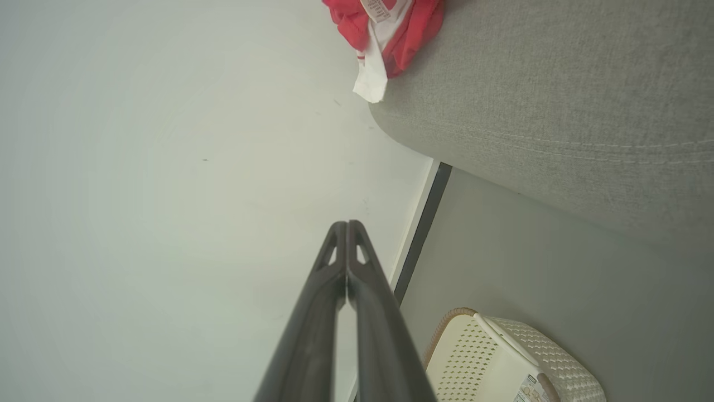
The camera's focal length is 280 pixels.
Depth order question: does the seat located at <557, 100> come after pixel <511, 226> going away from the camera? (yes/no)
no
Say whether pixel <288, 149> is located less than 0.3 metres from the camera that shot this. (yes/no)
no
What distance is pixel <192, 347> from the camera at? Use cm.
68.3 centimetres
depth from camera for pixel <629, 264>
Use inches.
14.0 inches
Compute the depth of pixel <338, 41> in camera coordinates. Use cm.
52.5 centimetres
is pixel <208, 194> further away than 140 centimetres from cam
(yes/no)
no
